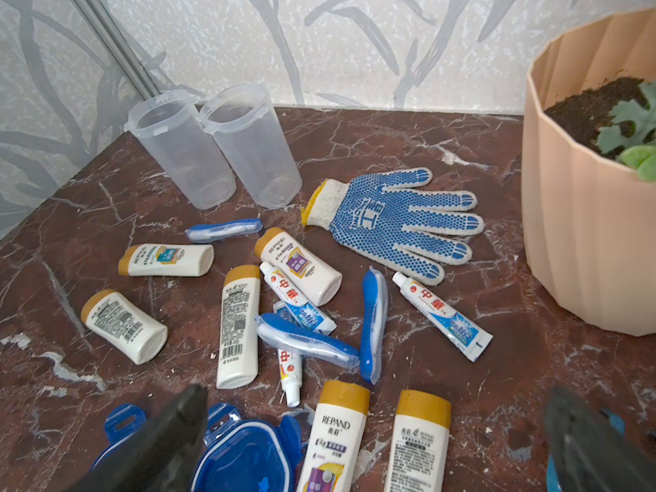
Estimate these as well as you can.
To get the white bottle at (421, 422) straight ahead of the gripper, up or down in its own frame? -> down
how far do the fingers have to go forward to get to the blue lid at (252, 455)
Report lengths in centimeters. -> approx. 10.3 centimeters
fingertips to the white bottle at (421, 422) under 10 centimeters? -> no
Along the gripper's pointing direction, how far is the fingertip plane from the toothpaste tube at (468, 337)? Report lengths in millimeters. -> approx. 163 millimeters
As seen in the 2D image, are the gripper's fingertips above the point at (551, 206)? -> no
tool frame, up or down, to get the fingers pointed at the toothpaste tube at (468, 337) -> down
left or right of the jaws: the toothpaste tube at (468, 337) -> right
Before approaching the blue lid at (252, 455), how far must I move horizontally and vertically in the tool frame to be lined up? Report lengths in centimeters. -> left by 10.3 centimeters; down by 21.3 centimeters
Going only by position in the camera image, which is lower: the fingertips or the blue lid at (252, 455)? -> the blue lid at (252, 455)
